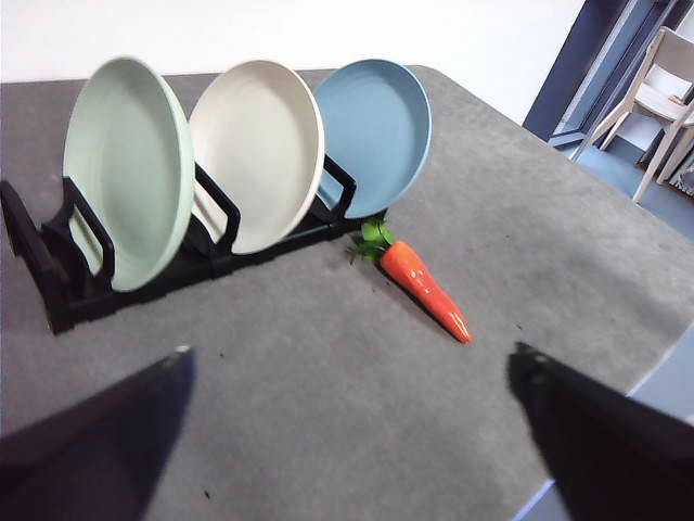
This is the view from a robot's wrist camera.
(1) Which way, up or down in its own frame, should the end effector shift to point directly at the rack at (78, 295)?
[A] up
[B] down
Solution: B
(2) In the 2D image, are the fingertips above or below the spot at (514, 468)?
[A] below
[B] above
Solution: B
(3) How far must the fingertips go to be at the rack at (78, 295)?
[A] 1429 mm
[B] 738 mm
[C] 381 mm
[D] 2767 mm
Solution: C
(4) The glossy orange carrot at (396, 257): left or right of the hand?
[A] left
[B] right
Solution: B
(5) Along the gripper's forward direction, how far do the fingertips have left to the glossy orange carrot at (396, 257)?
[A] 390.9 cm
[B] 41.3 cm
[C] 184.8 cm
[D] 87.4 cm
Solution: B
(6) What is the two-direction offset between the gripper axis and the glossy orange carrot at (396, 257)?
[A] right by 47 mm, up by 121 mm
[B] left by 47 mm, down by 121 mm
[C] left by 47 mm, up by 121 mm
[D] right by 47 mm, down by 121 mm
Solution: D
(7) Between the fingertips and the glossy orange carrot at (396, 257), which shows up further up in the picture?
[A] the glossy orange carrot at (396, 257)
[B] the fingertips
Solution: A
